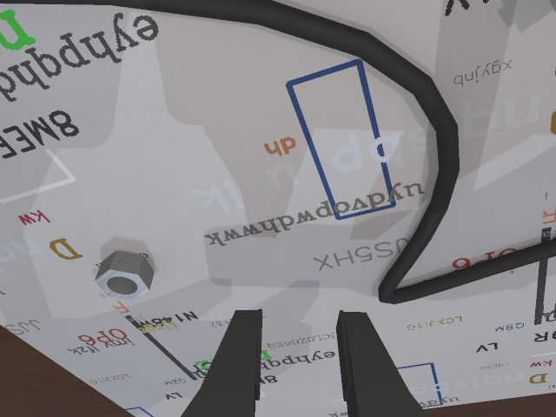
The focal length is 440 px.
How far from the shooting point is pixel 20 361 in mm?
2037

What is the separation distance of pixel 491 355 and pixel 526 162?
11.5 centimetres

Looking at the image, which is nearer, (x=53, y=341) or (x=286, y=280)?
(x=286, y=280)

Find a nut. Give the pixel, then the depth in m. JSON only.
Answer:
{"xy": [127, 268], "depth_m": 0.148}

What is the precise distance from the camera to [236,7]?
0.298ft

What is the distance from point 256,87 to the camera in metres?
0.109

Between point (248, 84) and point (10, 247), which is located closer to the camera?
point (248, 84)

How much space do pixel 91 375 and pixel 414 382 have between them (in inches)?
6.33

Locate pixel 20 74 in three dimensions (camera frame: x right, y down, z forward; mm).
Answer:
(-62, -33, 107)

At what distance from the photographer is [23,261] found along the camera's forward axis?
157mm

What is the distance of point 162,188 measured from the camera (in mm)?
133

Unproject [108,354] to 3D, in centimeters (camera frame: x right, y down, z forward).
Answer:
(-7.8, 6.7, 20.3)

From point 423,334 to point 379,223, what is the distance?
0.245ft

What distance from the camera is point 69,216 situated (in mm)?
141

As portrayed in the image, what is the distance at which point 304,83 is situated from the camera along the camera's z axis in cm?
10.8

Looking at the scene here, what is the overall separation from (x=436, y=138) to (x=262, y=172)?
0.048 m

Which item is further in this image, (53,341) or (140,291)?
(53,341)

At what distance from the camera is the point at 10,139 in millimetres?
120
